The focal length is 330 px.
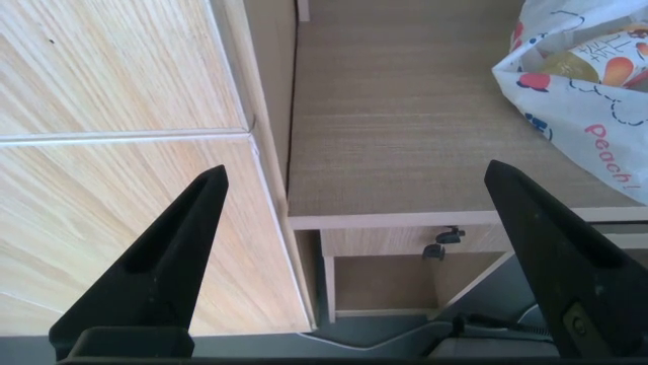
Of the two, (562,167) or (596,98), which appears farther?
(562,167)

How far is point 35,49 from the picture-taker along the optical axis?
0.174 m

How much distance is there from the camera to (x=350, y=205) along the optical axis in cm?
32.8

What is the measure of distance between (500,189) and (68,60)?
223 millimetres

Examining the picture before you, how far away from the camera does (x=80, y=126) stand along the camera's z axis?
22.1cm

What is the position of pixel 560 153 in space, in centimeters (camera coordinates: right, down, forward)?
(25.5, -4.0, 35.9)

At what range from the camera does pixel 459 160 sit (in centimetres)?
35.5

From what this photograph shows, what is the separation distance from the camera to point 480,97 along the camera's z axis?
15.99 inches

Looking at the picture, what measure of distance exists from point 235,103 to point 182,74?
0.034 metres

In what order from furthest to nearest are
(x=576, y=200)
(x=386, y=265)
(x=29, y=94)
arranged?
(x=386, y=265)
(x=576, y=200)
(x=29, y=94)

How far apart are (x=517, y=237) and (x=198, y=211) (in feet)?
0.332

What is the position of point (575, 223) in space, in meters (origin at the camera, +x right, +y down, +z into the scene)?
(0.068, 0.009, 0.090)

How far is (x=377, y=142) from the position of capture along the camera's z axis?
36.9cm

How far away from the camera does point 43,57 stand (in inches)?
7.02

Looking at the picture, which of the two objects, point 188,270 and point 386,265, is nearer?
point 188,270

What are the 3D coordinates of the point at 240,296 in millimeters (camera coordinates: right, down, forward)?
(-140, 177, 558)

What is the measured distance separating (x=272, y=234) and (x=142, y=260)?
0.285 meters

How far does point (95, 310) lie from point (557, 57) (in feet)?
1.491

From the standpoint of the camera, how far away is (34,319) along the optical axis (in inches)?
26.72

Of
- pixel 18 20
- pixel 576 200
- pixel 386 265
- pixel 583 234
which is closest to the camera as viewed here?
pixel 583 234

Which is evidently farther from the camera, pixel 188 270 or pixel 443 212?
pixel 443 212

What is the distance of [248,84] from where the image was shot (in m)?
0.216

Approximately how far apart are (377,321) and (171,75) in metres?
0.879
